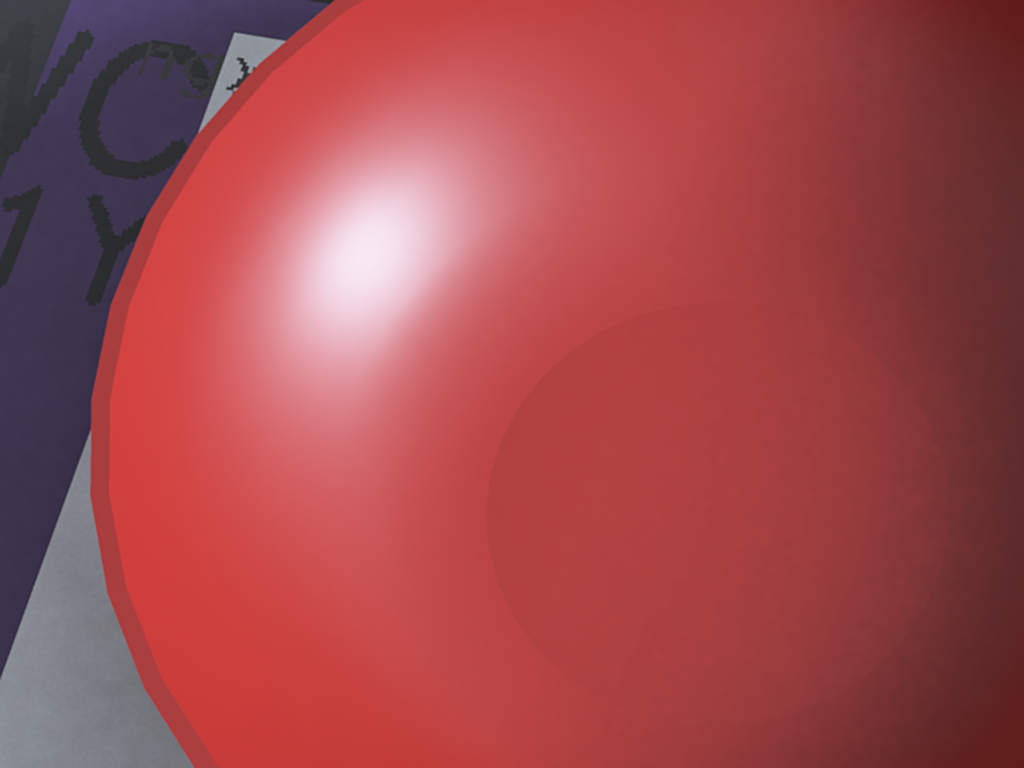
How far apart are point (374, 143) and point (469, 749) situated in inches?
4.21

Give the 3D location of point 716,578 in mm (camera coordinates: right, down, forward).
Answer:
(34, 33, 423)

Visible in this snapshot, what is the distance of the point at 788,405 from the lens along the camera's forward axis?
435 mm

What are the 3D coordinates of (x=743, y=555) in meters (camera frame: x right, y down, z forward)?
(0.039, 0.029, 0.424)

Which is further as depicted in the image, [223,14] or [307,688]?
[223,14]

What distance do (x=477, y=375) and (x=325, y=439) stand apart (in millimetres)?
31

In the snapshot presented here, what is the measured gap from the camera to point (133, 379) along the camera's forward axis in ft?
1.324

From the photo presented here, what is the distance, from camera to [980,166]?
43.5 centimetres

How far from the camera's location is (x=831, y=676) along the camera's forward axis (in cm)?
41.3

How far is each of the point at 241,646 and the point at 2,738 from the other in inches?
2.16

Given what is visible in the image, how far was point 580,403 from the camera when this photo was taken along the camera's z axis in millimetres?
440

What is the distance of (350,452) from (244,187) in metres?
0.049

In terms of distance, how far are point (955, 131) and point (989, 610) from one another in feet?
0.276

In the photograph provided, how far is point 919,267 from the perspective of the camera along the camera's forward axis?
441 mm

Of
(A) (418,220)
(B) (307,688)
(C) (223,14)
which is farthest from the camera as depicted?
(C) (223,14)

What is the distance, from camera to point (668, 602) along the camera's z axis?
422 mm

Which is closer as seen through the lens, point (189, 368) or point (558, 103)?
point (189, 368)

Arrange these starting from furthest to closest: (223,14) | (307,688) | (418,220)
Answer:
(223,14) > (418,220) > (307,688)

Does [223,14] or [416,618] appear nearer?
[416,618]

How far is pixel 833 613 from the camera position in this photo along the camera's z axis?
1.371 ft

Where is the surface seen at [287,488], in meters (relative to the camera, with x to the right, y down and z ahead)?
(-0.038, 0.018, 0.424)

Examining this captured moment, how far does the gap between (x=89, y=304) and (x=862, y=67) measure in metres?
0.147

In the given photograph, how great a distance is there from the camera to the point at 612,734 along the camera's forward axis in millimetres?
412
